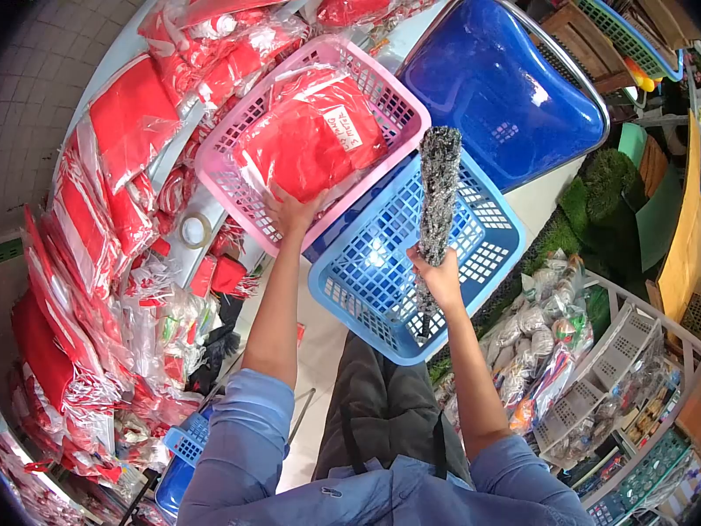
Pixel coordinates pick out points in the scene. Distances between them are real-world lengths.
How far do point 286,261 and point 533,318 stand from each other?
37.07 inches

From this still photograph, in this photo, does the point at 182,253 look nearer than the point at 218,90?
No

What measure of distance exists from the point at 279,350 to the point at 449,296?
255 millimetres

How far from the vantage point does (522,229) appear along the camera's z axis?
0.516m

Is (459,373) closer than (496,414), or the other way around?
(496,414)

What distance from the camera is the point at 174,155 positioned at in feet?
0.929

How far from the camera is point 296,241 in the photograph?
44.6cm

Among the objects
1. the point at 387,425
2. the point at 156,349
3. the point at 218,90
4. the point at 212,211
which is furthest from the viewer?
the point at 156,349

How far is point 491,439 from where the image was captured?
0.284 metres

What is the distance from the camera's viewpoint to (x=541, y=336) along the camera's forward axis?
791 millimetres

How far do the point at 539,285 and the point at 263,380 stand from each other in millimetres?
1056

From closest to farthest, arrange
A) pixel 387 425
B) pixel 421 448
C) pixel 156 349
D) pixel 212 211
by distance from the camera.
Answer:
1. pixel 421 448
2. pixel 387 425
3. pixel 212 211
4. pixel 156 349

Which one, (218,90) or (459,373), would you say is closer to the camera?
(218,90)

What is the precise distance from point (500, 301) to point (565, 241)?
1.535 ft

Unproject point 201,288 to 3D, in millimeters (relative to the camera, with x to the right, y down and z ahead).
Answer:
(-518, 88, 830)

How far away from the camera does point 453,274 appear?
390 mm

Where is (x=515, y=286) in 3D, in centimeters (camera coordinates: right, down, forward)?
(77.0, 10.8, 108.8)

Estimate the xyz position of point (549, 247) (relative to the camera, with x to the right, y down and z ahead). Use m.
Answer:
(0.956, -0.077, 1.041)

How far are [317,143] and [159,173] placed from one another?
340mm

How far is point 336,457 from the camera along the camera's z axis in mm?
477

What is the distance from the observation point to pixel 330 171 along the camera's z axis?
547mm

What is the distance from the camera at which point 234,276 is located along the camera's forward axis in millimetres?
988

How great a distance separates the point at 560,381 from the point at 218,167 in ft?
4.212
